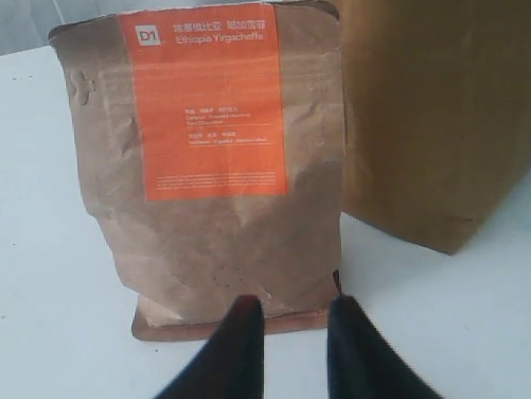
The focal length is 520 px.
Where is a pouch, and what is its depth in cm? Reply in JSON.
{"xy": [207, 154], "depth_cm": 23.9}
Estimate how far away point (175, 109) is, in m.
0.233
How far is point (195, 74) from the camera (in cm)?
22.8
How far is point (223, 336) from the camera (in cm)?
9.5
